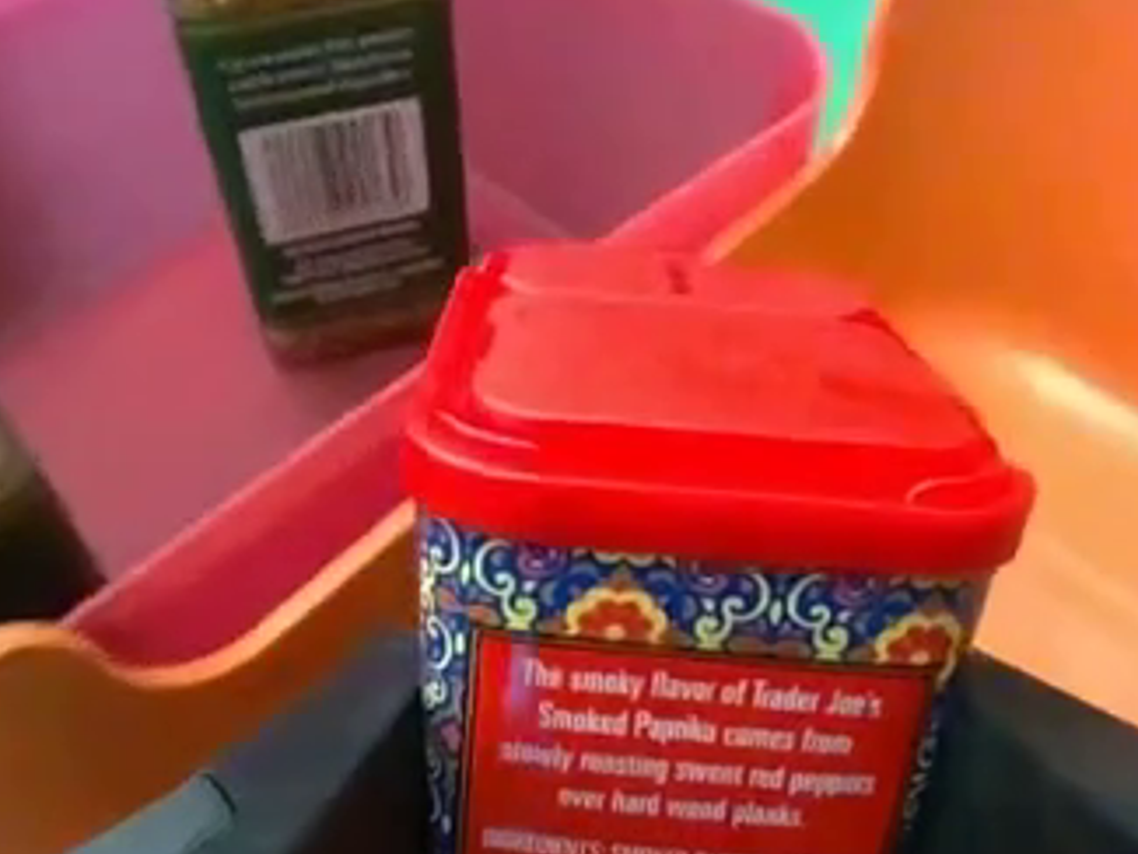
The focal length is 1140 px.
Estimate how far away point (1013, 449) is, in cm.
20.4
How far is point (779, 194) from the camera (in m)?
0.167
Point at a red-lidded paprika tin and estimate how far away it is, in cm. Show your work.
Location: (698, 687)
Endpoints: (425, 671), (943, 685)
Size in pixels = sqrt((943 - 425)^2 + (685 - 671)^2) = 518 px
True size ≈ 3.8 cm
Distance = focal length * true size / size in pixels = 1140 * 3.8 / 518 = 8.4 cm
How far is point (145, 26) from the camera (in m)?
0.215
